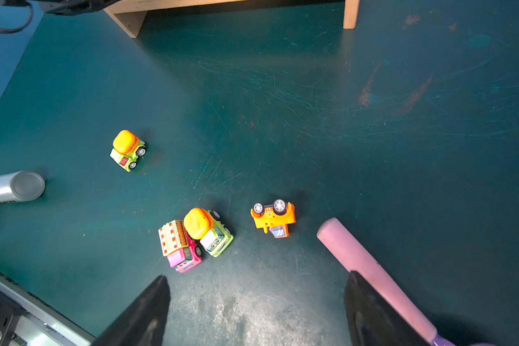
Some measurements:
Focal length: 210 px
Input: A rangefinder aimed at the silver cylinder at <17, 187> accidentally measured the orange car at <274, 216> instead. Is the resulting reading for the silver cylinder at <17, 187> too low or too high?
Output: Too low.
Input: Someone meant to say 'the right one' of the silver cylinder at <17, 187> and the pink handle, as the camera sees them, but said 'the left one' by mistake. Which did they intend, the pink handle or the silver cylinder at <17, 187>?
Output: The pink handle.
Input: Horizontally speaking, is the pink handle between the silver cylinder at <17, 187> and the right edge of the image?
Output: Yes.
